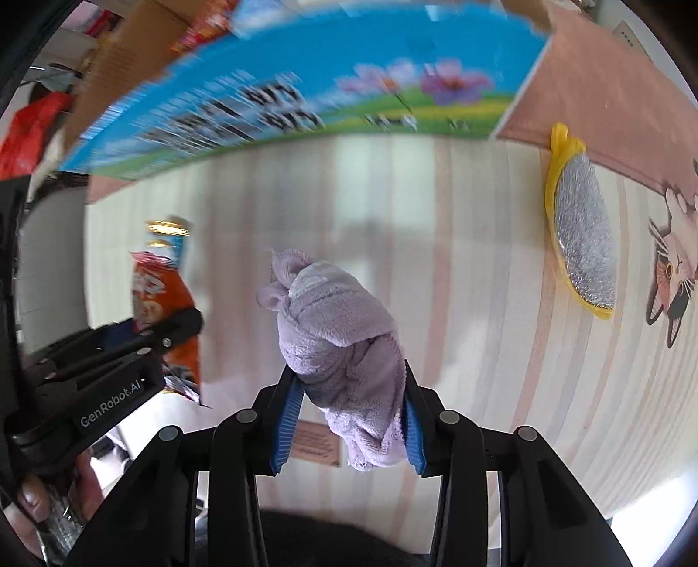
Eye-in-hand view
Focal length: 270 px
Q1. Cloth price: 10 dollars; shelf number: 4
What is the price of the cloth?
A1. 10 dollars

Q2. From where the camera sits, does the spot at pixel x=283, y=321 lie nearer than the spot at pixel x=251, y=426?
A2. nope

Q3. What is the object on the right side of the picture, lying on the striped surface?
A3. A silver-grey sponge-like item with yellow edging

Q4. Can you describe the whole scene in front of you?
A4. A black gripper with blue pads is around a knotted lilac cloth above a striped surface with cartoon cats at the right. A blue box with a flower design stands at the top, and a silver and yellow item lies on the right. On the left, another black gripper marked GenRobot.AI is by an orange-red packet.

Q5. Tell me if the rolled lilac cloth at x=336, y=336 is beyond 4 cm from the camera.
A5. yep

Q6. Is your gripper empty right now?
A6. No, there is a bundled cloth between the jaws.

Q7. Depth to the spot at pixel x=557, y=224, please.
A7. Looks like 13.0 cm.

